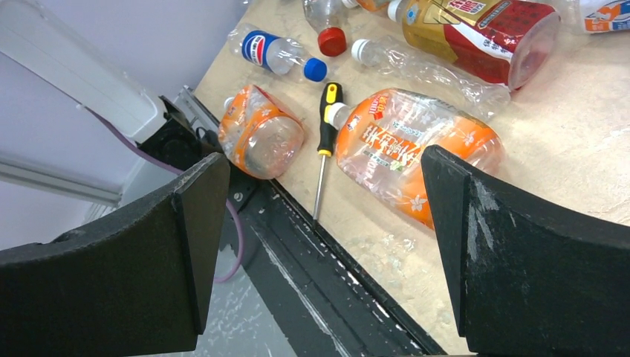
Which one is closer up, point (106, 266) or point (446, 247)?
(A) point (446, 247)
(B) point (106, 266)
(B) point (106, 266)

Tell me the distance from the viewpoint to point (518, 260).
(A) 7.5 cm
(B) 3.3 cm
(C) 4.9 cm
(A) 7.5 cm

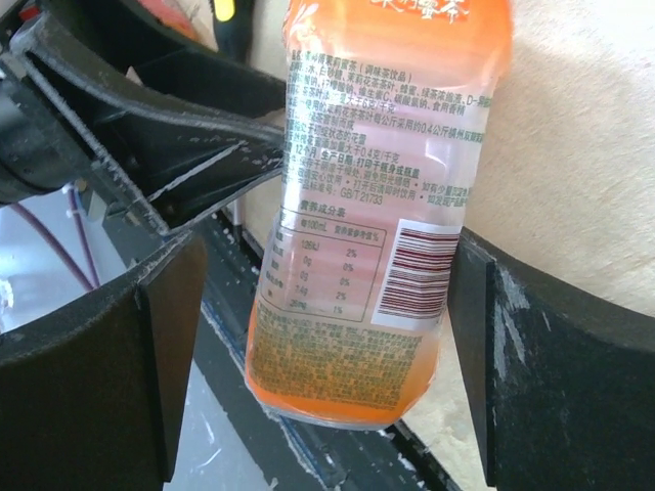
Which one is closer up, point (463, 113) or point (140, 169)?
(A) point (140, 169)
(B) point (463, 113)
(B) point (463, 113)

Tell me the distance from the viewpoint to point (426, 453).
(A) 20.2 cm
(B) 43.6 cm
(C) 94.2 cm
(A) 20.2 cm

